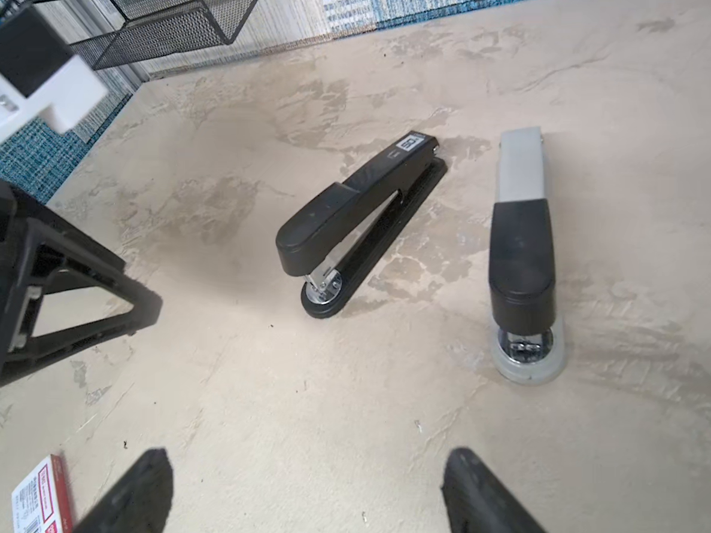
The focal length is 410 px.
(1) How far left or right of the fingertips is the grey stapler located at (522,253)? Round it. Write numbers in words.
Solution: right ten centimetres
